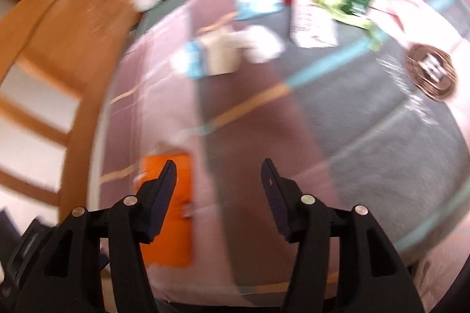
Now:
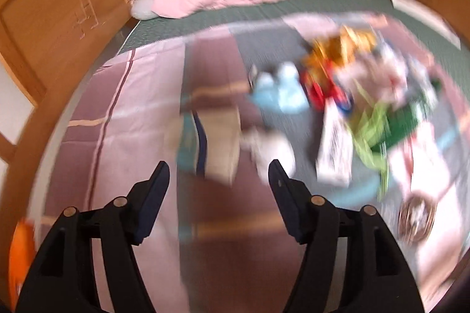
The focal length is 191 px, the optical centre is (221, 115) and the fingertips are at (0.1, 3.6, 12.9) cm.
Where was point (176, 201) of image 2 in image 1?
[196, 107]
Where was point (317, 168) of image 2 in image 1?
[296, 39]
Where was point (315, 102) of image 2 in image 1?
out of view
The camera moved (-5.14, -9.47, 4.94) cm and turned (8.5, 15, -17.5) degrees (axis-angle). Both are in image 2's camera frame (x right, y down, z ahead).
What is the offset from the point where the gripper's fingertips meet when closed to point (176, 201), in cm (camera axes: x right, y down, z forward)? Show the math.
In image 1: (196, 107)
Lens distortion: too large to triangulate
Estimated depth ≈ 20.4 cm
Right of the camera ≈ -5.2 cm
Down from the camera ≈ 10.2 cm
Offset = (right, down, depth) - fingertips = (-5.2, 10.2, 20.4) - (0.1, 3.6, 12.9) = (-5.3, 6.6, 7.5) cm
Between the fingers? no
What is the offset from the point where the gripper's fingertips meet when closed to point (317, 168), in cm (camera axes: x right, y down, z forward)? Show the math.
In image 1: (296, 39)
Lens distortion: too large to triangulate
Estimated depth ≈ 18.4 cm
Right of the camera ≈ 10.6 cm
Down from the camera ≈ 5.8 cm
Offset = (right, down, depth) - fingertips = (10.6, 5.8, 18.4) - (0.1, 3.6, 12.9) = (10.5, 2.2, 5.5) cm
Between the fingers? no
